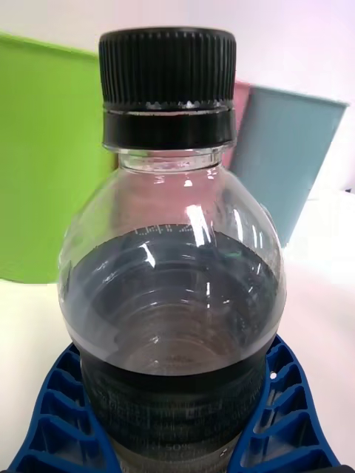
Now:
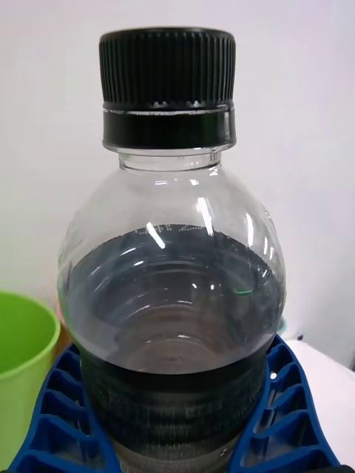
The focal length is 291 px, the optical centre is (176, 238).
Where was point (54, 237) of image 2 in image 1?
out of view
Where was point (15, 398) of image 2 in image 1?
[98, 85]
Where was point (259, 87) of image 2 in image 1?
out of view
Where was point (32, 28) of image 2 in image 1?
out of view
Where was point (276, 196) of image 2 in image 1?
out of view
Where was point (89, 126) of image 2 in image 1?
out of view
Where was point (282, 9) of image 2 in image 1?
out of view
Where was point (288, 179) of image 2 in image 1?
out of view
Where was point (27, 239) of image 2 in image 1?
out of view
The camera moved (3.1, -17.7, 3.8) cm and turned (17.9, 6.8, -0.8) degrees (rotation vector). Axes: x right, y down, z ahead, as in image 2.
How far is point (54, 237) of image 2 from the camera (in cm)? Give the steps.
In image 1: out of view, so can't triangulate
Depth ≈ 36.7 cm
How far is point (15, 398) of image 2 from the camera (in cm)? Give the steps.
In image 1: (98, 85)
Lens distortion: small
Corrected for the turn = (98, 85) rotated by (-17.9, -6.8, 0.8) degrees = (71, 183)
Parallax in y = 183 - 398 = -215 px
Pixels from centre = 183 - 238 = -55 px
Depth = (focal length * move down - pixels from centre * move ahead) / parallax = (291 * (-17.7) - (-55) * 3.8) / (-215) = (-5150.7 - (-209)) / (-215) = -4941.7 / (-215) = 23.0 cm
